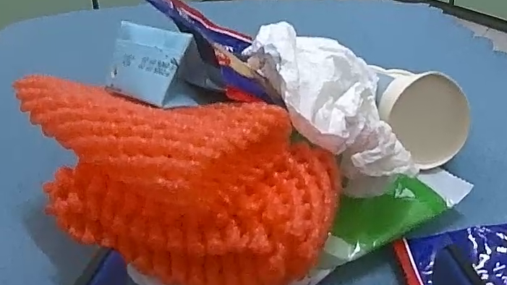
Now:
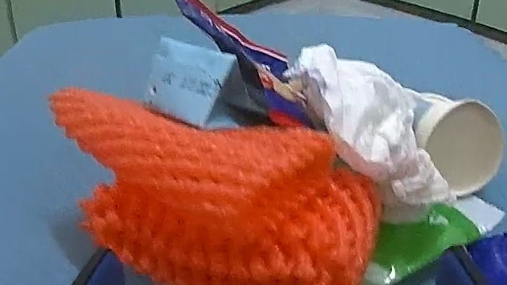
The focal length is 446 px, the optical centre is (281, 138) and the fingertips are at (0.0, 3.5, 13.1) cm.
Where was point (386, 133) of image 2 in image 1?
[343, 105]
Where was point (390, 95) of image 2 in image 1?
[352, 70]
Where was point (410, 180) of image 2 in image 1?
[370, 152]
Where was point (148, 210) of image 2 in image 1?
[107, 190]
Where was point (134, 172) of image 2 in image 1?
[92, 151]
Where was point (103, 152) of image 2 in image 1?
[64, 134]
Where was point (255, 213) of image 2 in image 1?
[208, 186]
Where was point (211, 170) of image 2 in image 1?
[164, 145]
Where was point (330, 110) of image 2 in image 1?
[286, 84]
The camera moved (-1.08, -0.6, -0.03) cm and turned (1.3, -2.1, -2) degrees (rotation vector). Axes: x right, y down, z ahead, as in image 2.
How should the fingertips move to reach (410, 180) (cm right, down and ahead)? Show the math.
In image 1: (370, 152)
Lens distortion: too large to triangulate
Depth by eye ≈ 18.0 cm
Right of the camera ≈ 5.4 cm
Down from the camera ≈ 1.7 cm
From the fingertips = (right, down, depth) - fingertips = (5.4, 1.7, 18.0) - (0.0, 3.5, 13.1) = (5.4, -1.8, 4.9) cm
Between the fingers? no
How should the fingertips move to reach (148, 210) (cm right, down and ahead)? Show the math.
In image 1: (107, 190)
Lens distortion: too large to triangulate
Depth by eye ≈ 16.2 cm
Right of the camera ≈ -5.0 cm
Down from the camera ≈ 2.7 cm
From the fingertips = (right, down, depth) - fingertips = (-5.0, 2.7, 16.2) - (0.0, 3.5, 13.1) = (-5.0, -0.8, 3.1) cm
Between the fingers? no
